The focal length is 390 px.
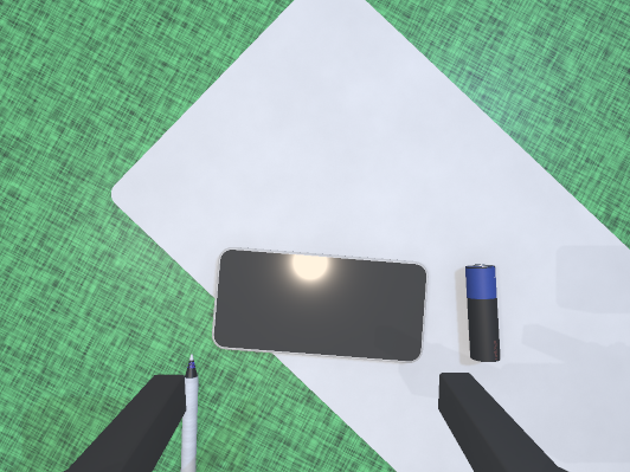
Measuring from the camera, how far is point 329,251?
0.304 meters

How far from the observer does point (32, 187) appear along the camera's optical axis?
0.994 feet

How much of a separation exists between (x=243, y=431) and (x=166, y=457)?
0.063m

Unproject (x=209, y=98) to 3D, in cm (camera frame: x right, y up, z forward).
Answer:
(-8.3, 10.8, 30.6)

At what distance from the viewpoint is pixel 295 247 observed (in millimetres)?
304

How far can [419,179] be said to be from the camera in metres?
0.308

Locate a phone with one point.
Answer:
[320, 305]

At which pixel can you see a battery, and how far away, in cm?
[482,312], 28.5 cm

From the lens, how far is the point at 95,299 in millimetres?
301

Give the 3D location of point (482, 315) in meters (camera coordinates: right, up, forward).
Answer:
(0.123, -0.058, 0.285)

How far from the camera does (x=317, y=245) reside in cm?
30.4

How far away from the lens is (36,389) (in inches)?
11.74

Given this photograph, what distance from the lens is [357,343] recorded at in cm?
29.4

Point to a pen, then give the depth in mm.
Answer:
(188, 446), 289 mm

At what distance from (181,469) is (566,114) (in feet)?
1.333

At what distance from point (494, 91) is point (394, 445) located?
11.40 inches

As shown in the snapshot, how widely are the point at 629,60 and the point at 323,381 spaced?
353 millimetres
